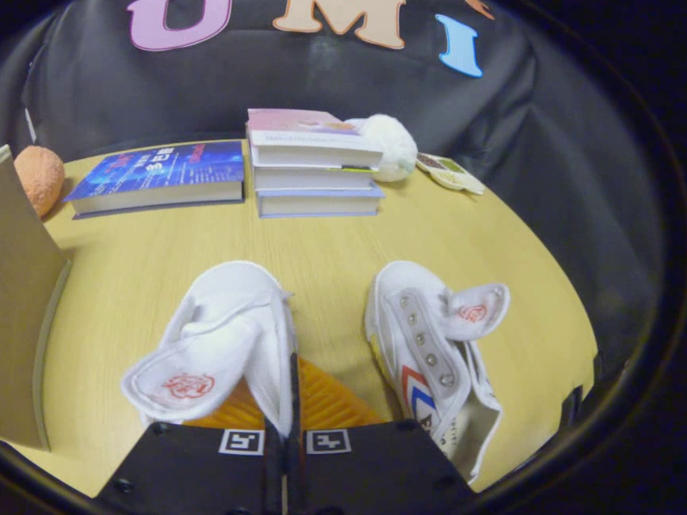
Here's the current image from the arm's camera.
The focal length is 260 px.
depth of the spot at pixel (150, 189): 244 millimeters.
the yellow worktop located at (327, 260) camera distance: 276 millimeters.
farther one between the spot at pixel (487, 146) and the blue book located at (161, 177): The spot at pixel (487, 146).
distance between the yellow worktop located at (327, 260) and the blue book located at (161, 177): 251 millimeters.
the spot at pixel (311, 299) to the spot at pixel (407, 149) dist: 325 millimeters.
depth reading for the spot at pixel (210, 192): 286 millimeters.
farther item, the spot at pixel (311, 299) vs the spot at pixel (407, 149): The spot at pixel (407, 149).
